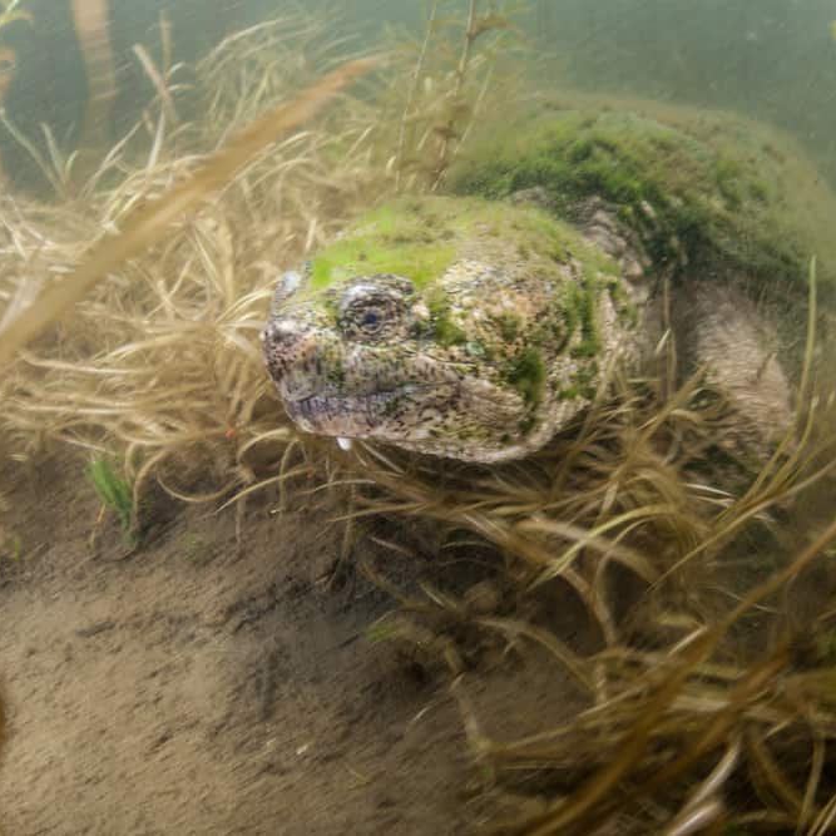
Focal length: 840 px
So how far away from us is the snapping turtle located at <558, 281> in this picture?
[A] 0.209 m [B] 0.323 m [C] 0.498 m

[B] 0.323 m

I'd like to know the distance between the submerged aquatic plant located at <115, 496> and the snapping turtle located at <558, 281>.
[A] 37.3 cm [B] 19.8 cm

[B] 19.8 cm

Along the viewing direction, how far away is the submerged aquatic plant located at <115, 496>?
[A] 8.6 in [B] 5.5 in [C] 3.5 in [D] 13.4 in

[D] 13.4 in

